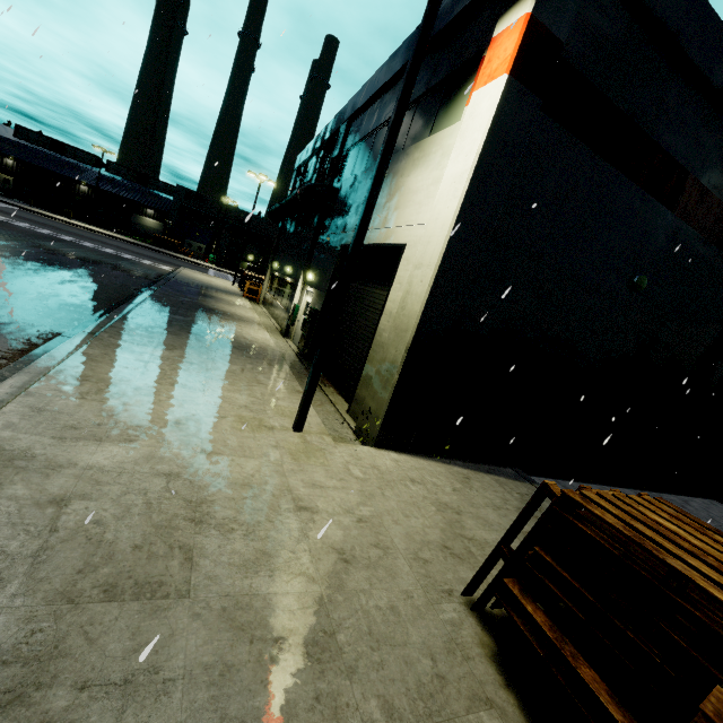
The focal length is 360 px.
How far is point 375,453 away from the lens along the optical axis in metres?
7.46

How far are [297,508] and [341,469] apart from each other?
1.56m

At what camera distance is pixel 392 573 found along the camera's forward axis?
168 inches

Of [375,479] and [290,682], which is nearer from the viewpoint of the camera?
[290,682]

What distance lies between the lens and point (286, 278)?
2108 centimetres

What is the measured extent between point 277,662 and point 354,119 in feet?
59.3

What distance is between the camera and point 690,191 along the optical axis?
9289mm

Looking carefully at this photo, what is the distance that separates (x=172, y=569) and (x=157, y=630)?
23.5 inches

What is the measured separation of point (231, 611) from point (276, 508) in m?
1.57

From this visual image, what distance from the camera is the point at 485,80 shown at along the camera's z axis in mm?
6980

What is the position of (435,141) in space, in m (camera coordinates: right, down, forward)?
(1.77, -5.26, 8.66)

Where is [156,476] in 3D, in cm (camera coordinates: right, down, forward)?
(-258, 144, 455)

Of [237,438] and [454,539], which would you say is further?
[237,438]

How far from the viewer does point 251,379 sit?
9422mm

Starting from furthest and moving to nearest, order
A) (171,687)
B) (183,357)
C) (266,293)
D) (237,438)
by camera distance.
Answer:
(266,293)
(183,357)
(237,438)
(171,687)

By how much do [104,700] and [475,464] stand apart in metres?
7.81

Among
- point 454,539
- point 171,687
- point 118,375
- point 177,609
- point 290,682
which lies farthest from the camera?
point 118,375

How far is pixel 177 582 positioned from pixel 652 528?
4.32 metres

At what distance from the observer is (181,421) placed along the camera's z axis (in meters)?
6.07

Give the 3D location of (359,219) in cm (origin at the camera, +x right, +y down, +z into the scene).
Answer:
(-3, -255, 651)

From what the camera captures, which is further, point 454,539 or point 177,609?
point 454,539

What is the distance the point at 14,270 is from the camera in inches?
521

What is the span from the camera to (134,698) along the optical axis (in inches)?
93.5
